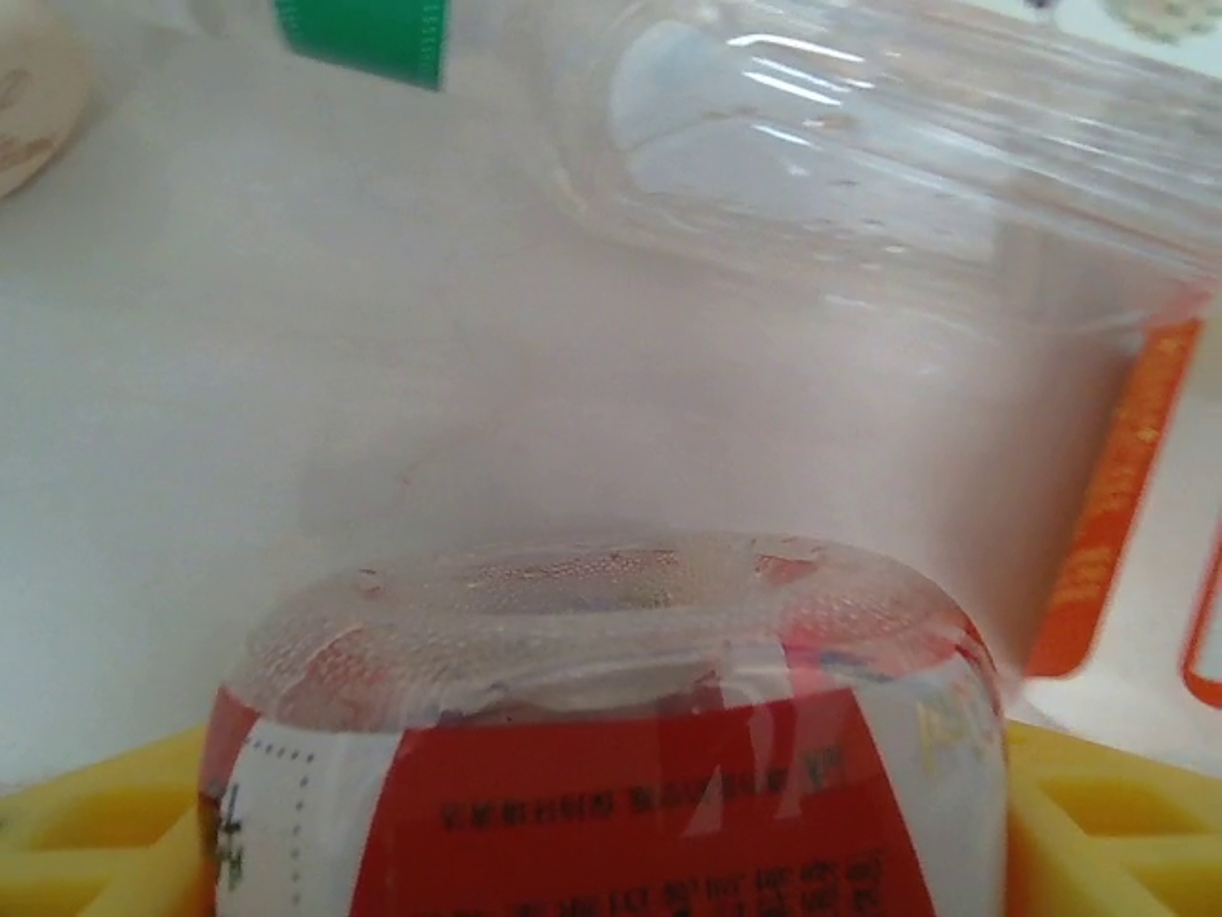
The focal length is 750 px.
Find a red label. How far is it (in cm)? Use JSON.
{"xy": [749, 810], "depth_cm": 5.2}
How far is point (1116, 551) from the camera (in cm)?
10.8
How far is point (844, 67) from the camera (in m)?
0.079
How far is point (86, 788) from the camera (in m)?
0.070
